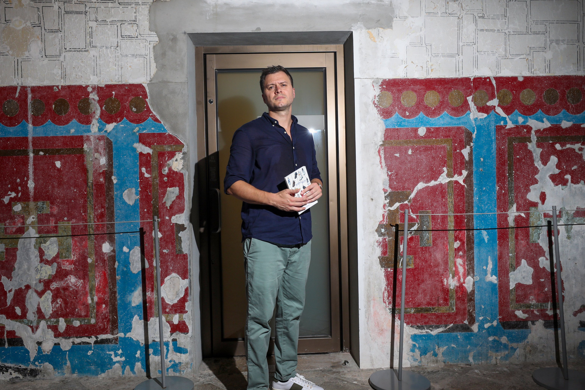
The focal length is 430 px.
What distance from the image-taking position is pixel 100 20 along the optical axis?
103 inches

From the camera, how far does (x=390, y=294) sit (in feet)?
9.25

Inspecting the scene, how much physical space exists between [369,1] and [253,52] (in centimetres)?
82

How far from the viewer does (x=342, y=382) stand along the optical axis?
8.62ft

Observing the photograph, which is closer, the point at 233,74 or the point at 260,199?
the point at 260,199

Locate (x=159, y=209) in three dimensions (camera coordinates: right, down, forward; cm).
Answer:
(-85, 9, 268)

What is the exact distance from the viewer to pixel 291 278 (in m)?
2.36

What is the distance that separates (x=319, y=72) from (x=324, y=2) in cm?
46

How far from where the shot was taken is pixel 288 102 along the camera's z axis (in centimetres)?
234

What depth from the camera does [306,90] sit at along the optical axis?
2.98 metres

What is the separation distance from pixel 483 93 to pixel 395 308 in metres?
1.50

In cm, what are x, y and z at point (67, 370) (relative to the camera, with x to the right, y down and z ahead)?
(-143, 111, 267)

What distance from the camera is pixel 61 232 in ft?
8.70

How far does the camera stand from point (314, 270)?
3.04 m

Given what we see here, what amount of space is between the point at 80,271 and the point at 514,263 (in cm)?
280

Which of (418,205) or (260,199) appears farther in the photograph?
(418,205)

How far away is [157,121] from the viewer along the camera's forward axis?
2662mm

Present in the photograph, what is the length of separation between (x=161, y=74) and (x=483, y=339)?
2.69 metres

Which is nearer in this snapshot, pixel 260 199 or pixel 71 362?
pixel 260 199

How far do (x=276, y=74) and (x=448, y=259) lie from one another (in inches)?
64.1

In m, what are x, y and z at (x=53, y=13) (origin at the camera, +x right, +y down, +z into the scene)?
(-1.50, -1.14, 2.60)
